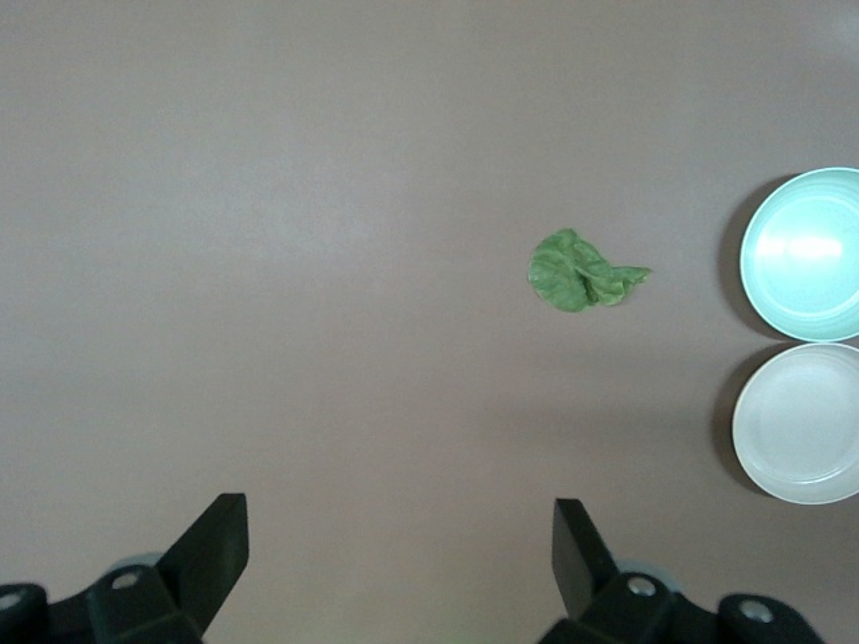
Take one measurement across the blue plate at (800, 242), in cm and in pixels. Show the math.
Actual size ≈ 18.7 cm
Edge pixels: (799, 176), (799, 338)
Size in pixels = 338 - 176 = 162 px
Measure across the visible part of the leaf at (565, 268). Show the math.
Actual size ≈ 12.1 cm
Edge pixels: (533, 252), (623, 298)
Size in pixels = √((623 - 533)² + (298 - 252)²) = 101 px
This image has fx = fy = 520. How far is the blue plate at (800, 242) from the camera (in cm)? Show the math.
Depth = focal length × actual size / size in pixels = 520 × 18.7 / 162 = 60.0 cm
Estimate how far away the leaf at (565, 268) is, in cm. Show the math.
Depth = focal length × actual size / size in pixels = 520 × 12.1 / 101 = 62.3 cm
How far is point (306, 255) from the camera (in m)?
0.632
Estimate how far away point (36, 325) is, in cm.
65.1
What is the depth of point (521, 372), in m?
0.642
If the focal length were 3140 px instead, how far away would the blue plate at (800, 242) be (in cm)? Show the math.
Depth = focal length × actual size / size in pixels = 3140 × 18.7 / 162 = 362.5 cm
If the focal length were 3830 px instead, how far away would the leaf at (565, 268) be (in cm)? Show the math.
Depth = focal length × actual size / size in pixels = 3830 × 12.1 / 101 = 458.8 cm
